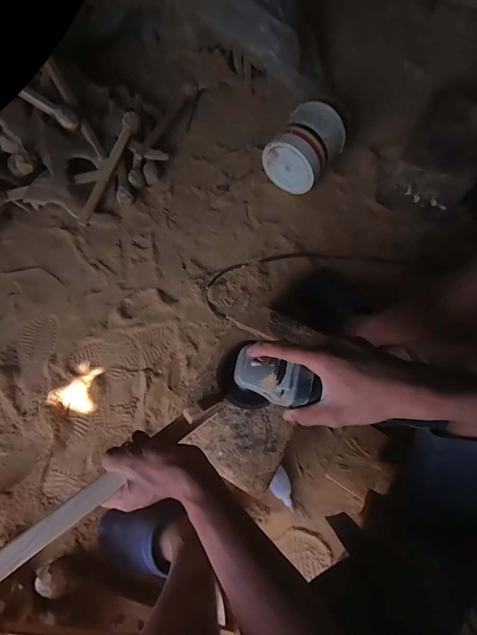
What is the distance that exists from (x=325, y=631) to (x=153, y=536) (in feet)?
1.285

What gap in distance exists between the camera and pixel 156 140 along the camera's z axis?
1.060m

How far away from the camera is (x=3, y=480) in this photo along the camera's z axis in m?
0.695

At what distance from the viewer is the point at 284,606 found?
0.291m

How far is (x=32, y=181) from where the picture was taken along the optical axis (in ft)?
2.937

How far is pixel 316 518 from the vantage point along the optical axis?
65.9 cm

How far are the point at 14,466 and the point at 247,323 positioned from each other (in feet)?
2.020

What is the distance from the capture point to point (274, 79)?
3.422 ft

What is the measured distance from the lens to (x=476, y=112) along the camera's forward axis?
887 mm

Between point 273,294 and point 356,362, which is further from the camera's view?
point 273,294

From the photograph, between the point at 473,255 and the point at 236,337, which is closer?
the point at 236,337

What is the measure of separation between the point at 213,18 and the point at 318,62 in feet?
1.203

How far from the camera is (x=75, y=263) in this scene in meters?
0.913

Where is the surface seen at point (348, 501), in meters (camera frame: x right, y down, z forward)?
(0.236, 0.394, 0.673)

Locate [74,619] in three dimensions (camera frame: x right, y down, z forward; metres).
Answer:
(-0.300, 0.551, 0.574)

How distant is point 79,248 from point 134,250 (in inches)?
6.44

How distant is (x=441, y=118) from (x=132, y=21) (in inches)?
43.15

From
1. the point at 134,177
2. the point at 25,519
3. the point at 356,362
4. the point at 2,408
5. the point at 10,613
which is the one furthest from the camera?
the point at 134,177

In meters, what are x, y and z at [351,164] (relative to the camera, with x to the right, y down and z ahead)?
(0.364, -0.493, 1.010)

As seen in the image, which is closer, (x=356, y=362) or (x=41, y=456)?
(x=356, y=362)

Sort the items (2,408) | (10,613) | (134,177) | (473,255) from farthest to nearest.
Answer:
(134,177), (473,255), (2,408), (10,613)

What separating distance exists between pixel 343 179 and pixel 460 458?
86.7 centimetres

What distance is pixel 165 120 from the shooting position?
42.22 inches
